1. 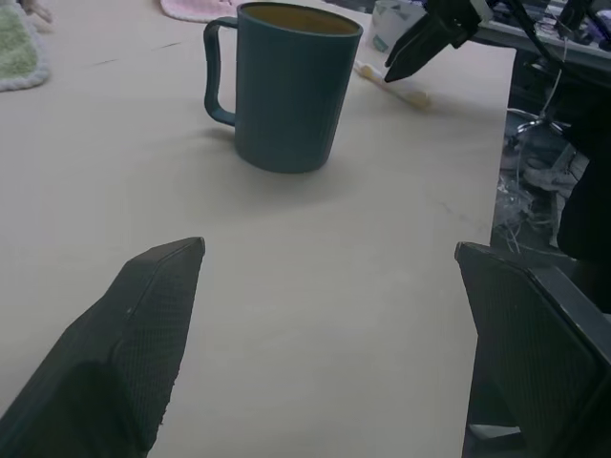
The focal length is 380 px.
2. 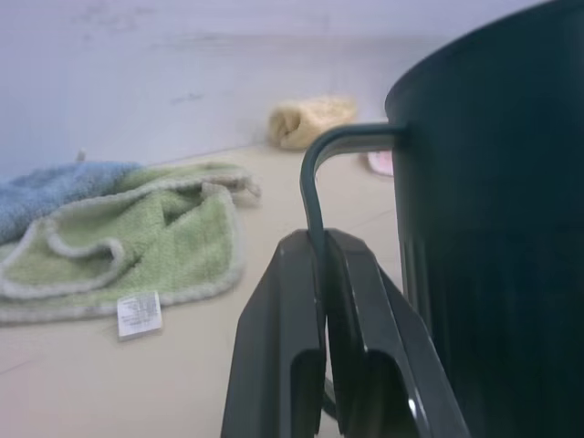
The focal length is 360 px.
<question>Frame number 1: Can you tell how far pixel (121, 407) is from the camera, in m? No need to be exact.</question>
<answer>0.06 m</answer>
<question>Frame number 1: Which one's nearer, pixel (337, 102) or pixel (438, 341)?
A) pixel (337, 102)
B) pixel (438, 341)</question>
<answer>B) pixel (438, 341)</answer>
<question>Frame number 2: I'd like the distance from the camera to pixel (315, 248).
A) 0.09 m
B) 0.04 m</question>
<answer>A) 0.09 m</answer>
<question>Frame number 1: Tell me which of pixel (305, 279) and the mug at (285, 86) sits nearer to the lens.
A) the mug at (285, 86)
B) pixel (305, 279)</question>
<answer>B) pixel (305, 279)</answer>
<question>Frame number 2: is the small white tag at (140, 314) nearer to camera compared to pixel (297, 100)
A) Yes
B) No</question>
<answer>A) Yes</answer>
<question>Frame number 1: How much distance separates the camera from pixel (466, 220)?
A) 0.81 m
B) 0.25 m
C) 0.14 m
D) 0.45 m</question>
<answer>B) 0.25 m</answer>
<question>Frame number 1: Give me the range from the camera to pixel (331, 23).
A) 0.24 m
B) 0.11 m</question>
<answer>A) 0.24 m</answer>
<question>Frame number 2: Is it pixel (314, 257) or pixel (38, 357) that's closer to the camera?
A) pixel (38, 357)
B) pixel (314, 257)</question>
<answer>B) pixel (314, 257)</answer>
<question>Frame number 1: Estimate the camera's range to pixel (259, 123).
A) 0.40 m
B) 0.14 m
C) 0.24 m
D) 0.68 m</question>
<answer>C) 0.24 m</answer>
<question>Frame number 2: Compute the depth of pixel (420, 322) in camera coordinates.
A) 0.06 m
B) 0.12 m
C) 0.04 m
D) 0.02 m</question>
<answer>A) 0.06 m</answer>
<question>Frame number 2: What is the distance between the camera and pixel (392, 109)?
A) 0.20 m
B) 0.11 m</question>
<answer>B) 0.11 m</answer>
